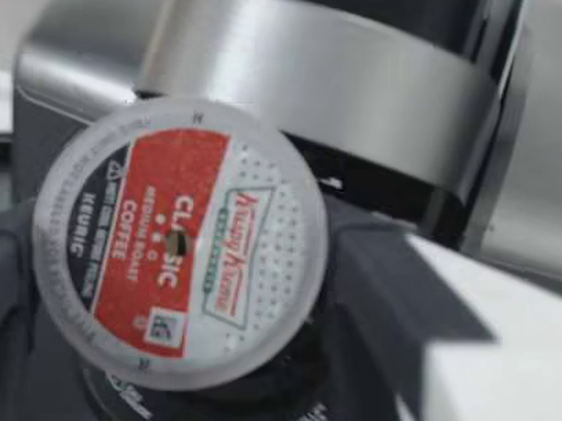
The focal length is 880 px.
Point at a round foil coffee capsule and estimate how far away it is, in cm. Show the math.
Location: (181, 220)
Edges: (35, 244), (327, 244)
Size in the image = 327 - 35 = 292 px
True size: about 3.8 cm
Depth = focal length * true size / size in the image = 880 * 3.8 / 292 = 11.5 cm
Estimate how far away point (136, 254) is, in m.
0.114
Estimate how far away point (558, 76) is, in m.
0.340
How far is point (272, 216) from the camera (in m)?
0.112
